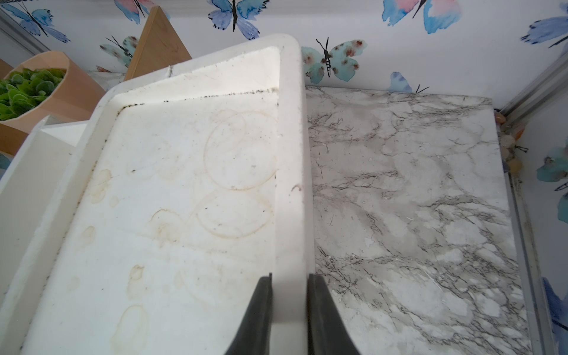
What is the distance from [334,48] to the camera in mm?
398

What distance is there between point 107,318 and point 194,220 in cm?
7.0

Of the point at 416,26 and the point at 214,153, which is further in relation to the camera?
the point at 416,26

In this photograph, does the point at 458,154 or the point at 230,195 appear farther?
the point at 458,154

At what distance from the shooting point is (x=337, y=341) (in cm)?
6.1

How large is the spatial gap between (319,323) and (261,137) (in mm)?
101

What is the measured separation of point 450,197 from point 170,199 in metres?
0.415

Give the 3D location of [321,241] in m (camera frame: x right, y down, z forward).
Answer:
(0.064, 0.106, 0.345)

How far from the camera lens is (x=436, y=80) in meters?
0.393

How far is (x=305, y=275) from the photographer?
0.079m

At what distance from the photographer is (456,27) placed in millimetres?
316

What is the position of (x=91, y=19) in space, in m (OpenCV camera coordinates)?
(-0.458, -0.347, 0.471)

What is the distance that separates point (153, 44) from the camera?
24.3 centimetres

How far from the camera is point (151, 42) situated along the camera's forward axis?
0.792ft

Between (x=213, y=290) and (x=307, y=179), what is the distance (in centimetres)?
7.5

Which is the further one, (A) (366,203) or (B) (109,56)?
(B) (109,56)

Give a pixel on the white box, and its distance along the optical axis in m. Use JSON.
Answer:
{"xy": [290, 153], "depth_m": 0.102}

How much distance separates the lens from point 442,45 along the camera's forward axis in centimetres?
34.2
